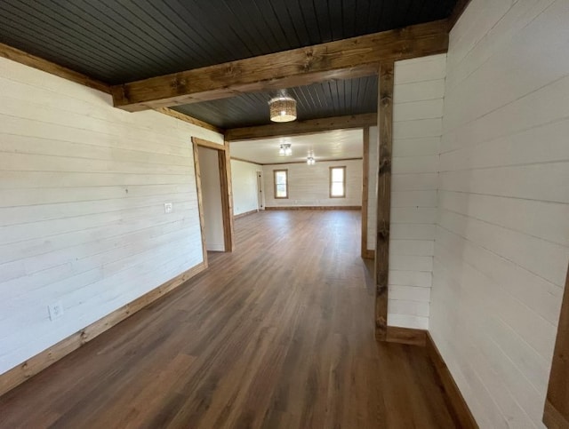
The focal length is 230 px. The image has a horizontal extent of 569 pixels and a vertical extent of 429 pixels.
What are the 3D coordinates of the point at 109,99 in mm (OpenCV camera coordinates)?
(-1697, -1114, 2279)

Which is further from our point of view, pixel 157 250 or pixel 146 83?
pixel 157 250

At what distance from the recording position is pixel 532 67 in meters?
0.83

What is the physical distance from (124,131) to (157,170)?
1.83ft

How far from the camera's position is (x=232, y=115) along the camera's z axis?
11.1ft

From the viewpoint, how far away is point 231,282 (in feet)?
10.7

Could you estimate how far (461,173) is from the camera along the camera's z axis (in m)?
1.35

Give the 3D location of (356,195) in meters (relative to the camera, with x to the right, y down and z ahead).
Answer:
(3.10, -0.80, 10.04)

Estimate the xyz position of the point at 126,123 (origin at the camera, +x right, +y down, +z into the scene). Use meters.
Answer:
(-1.66, -0.95, 2.46)

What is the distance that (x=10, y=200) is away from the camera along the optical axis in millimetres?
1625

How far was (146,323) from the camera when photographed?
2.35 meters

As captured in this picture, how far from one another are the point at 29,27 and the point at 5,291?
1.71 metres

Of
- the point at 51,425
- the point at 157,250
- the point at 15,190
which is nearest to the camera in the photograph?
the point at 51,425

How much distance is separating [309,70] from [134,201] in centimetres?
220

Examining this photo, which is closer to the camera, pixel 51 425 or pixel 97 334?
pixel 51 425

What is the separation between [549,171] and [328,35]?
1485mm

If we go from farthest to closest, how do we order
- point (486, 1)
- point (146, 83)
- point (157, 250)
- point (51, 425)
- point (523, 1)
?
1. point (157, 250)
2. point (146, 83)
3. point (51, 425)
4. point (486, 1)
5. point (523, 1)

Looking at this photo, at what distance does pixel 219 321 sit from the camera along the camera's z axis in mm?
2342

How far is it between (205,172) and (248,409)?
3.94 meters

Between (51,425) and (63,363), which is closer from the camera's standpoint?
(51,425)

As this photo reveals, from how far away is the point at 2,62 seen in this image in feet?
5.17

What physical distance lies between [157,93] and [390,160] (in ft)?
6.86

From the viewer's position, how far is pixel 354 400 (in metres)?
1.45
